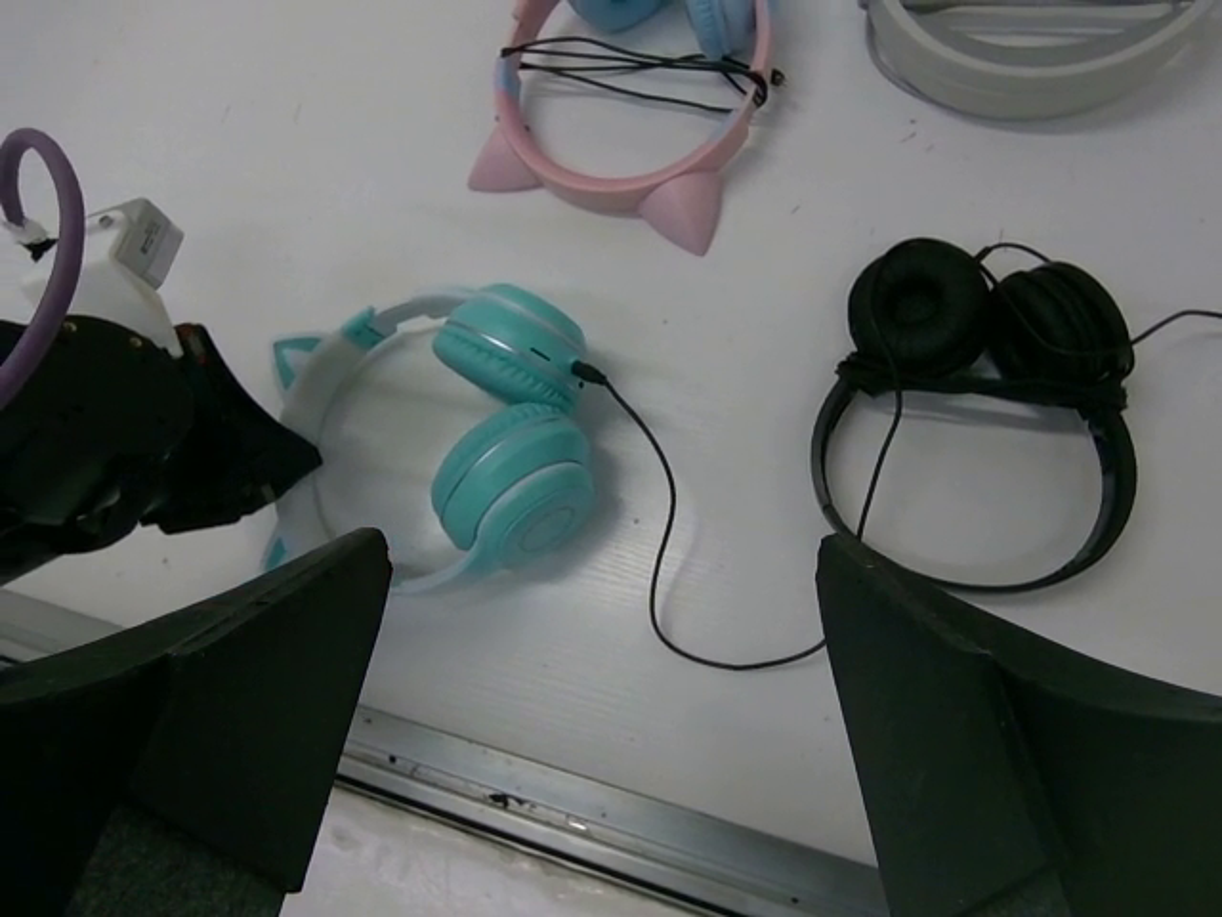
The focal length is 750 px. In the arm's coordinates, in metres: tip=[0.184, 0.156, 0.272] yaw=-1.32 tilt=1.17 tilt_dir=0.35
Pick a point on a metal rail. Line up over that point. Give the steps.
Metal rail: pixel (632, 822)
Where the gripper would land: (734, 628)
Gap right in the image ≈ -0.055 m
Gap up in the image ≈ -0.096 m
Image right, in the arm's axes = (cos(yaw), sin(yaw)) = (cos(-1.32), sin(-1.32)) = (0.248, -0.969)
Image up, in the arm's axes = (-sin(yaw), cos(yaw)) = (0.969, 0.248)
Move = gap right × image right + gap up × image up = -0.055 × (0.248, -0.969) + (-0.096) × (0.969, 0.248) = (-0.107, 0.029) m
New position = tip + move = (0.184, 0.156) + (-0.107, 0.029) = (0.077, 0.185) m
Distance to move = √((-0.107)² + 0.029²) = 0.111 m
Lined up to begin with (within 0.02 m)? 0.111 ≥ 0.02, so no
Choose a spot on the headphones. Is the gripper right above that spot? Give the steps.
Headphones: pixel (510, 430)
Where the gripper would land: (734, 628)
Gap right in the image ≈ -0.097 m
Gap up in the image ≈ 0.089 m
Image right, in the arm's axes = (cos(yaw), sin(yaw)) = (cos(-1.32), sin(-1.32)) = (0.248, -0.969)
Image up, in the arm's axes = (-sin(yaw), cos(yaw)) = (0.969, 0.248)
Move = gap right × image right + gap up × image up = -0.097 × (0.248, -0.969) + 0.089 × (0.969, 0.248) = (0.062, 0.116) m
New position = tip + move = (0.184, 0.156) + (0.062, 0.116) = (0.246, 0.272) m
Distance to move = √(0.062² + 0.116²) = 0.132 m
Lined up (within 0.02 m)? 0.132 ≥ 0.02, so no
